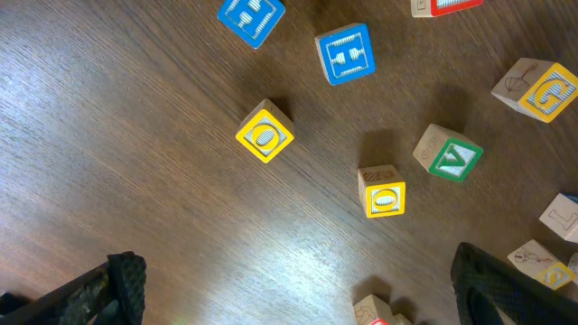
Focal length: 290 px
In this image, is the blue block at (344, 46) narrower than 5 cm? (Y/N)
Y
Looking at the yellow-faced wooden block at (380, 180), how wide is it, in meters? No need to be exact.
0.03 m
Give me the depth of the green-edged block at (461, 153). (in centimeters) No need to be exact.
21 cm
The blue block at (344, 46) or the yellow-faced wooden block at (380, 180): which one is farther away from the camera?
the yellow-faced wooden block
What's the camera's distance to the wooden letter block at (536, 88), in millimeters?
189 mm
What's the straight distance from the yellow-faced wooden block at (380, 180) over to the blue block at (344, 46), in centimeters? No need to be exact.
10 cm
